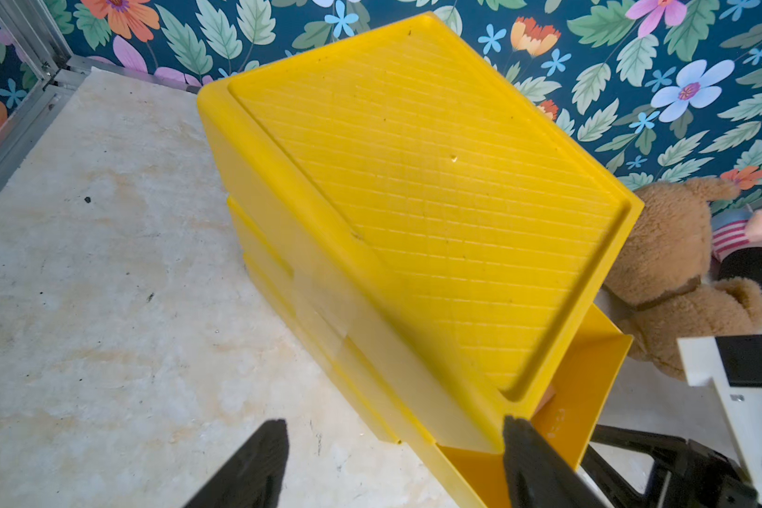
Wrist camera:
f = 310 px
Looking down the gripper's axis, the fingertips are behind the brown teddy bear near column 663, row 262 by 27.6 centimetres.
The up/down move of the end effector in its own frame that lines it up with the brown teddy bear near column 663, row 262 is 8.9 centimetres down.
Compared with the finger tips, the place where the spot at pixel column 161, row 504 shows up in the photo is lower.
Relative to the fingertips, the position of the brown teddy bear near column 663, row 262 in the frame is higher.
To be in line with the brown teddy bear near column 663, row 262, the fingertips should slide 32.2 centimetres to the right.
